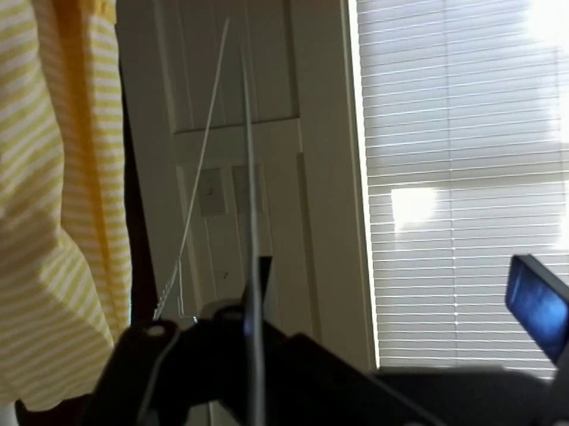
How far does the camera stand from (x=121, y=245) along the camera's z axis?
10.96 inches

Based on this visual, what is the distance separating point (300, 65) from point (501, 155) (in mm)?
452

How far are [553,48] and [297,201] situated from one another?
0.586 m

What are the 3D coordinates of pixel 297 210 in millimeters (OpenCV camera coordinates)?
(30, -5, 991)

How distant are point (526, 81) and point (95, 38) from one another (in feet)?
2.677

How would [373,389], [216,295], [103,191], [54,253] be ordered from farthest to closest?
[216,295], [103,191], [54,253], [373,389]

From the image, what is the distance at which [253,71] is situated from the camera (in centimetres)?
96.4

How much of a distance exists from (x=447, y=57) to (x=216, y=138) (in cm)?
52.9

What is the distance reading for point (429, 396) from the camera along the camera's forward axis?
85 mm

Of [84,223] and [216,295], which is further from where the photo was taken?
[216,295]

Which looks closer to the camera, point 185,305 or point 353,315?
point 353,315

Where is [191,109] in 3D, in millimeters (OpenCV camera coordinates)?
(-215, -242, 1027)

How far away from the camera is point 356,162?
3.037 feet

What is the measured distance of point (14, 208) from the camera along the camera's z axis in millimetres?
229

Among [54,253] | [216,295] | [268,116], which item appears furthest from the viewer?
[216,295]

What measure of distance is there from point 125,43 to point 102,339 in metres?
0.951

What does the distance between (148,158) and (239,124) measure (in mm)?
253

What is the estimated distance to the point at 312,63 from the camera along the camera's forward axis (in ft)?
3.010

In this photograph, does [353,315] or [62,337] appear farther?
[353,315]

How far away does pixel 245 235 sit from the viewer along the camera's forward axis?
1.048 metres

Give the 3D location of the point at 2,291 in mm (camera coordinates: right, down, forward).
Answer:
(-145, 41, 234)

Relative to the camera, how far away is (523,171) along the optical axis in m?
0.840

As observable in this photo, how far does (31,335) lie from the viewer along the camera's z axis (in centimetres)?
24.7
